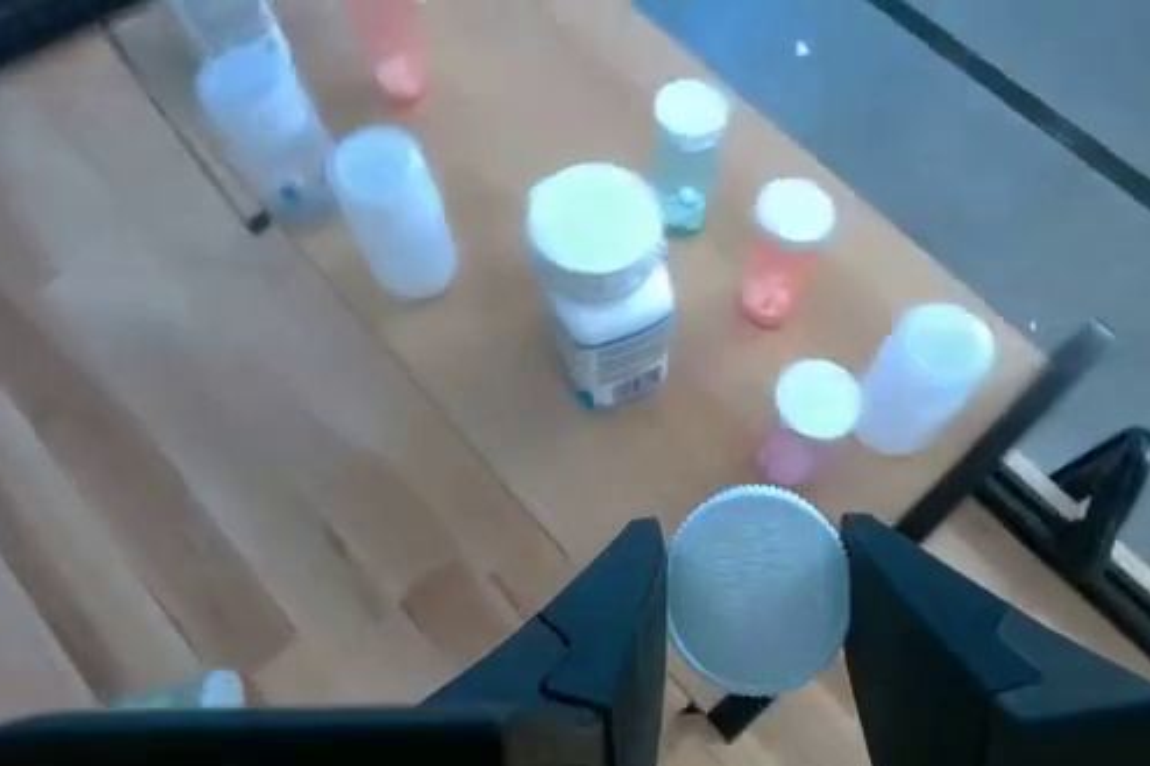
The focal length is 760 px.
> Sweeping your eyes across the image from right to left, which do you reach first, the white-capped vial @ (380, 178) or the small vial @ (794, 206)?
The small vial
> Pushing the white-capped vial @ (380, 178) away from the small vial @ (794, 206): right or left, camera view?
Left
